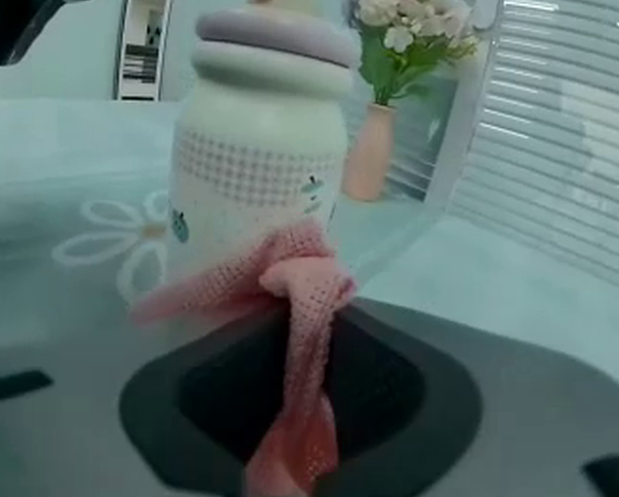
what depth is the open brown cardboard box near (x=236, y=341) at not in frame
What is the true 3D distance from the spot at (x=255, y=233) to the pink cloth near (x=312, y=314)? 0.039 m
